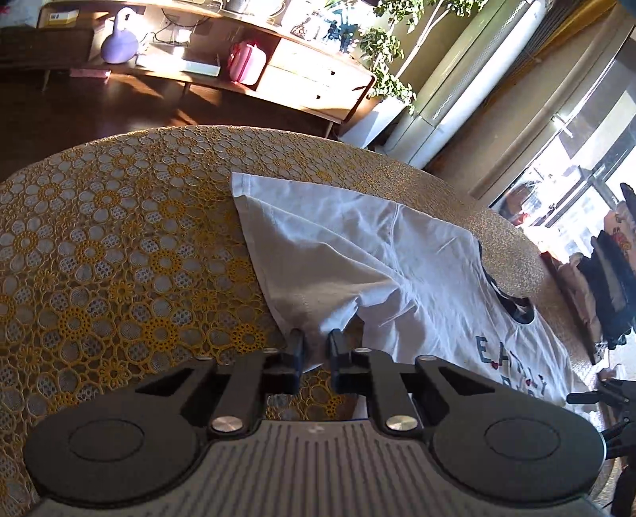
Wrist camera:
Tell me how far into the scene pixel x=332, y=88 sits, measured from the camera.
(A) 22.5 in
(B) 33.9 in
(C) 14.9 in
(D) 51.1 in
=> D
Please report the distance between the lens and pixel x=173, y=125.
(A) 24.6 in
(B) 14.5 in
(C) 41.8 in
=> C
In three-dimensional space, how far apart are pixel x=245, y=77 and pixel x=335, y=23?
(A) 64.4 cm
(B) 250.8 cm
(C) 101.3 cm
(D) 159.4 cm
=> A
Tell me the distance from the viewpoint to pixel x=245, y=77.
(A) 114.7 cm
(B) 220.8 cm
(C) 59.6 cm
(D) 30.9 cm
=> A
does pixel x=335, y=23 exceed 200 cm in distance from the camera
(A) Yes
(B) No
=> B
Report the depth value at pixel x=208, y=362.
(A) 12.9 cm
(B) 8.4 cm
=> B
